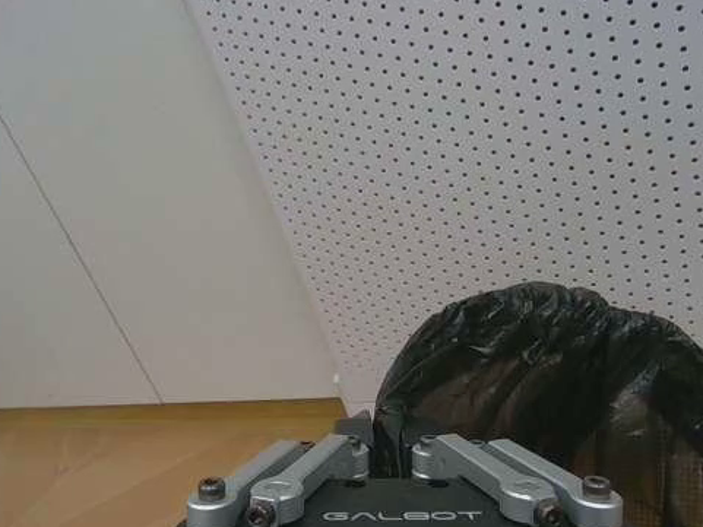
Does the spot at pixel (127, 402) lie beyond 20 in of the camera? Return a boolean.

True

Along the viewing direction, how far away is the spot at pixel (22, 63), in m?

Approx. 0.793 m.

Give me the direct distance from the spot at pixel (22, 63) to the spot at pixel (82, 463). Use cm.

Approx. 71.7 cm.

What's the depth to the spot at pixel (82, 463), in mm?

Approx. 1077 mm.

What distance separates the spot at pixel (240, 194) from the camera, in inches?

Approx. 29.6 in.

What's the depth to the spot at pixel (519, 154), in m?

Approx. 0.558 m.

